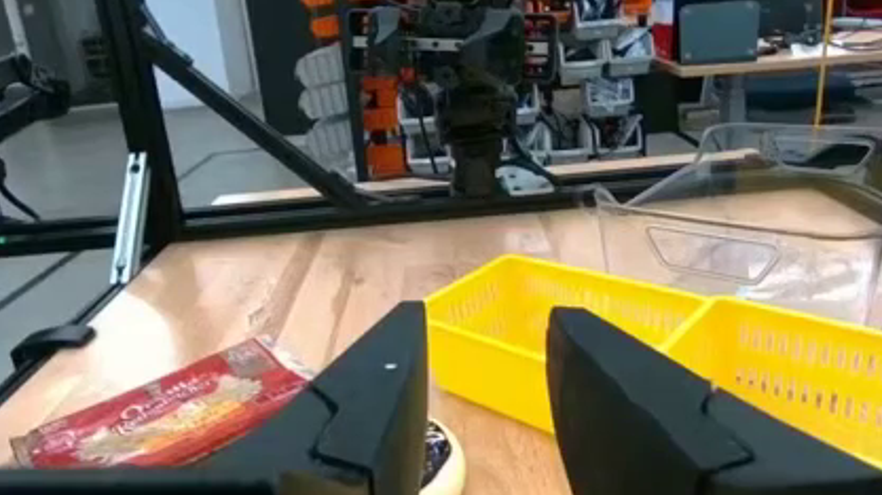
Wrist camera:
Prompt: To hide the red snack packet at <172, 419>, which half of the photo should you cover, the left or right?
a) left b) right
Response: a

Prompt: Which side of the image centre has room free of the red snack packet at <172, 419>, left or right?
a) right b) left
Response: a

